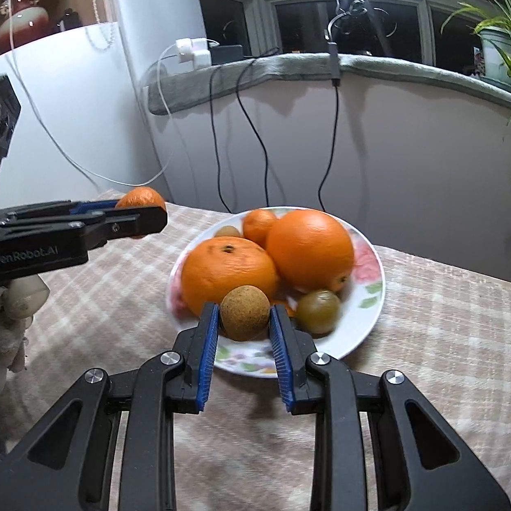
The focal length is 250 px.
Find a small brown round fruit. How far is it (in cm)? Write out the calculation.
Location: (245, 313)
Opposite edges: (243, 286), (248, 341)
Span in pixels = √((248 - 243)² + (341 - 286)²) = 55 px
Actual span ≈ 2.7 cm
Distance from the camera = focal length × actual span / span in pixels = 250 × 2.7 / 55 = 12.3 cm
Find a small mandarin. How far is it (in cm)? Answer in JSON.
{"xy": [258, 226], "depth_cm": 22.6}
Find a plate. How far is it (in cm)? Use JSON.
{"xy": [362, 316], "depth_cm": 15.8}
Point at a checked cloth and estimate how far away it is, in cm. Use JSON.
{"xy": [444, 324], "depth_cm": 15.7}
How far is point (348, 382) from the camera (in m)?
0.06
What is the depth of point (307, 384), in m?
0.07
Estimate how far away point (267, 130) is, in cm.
41.2
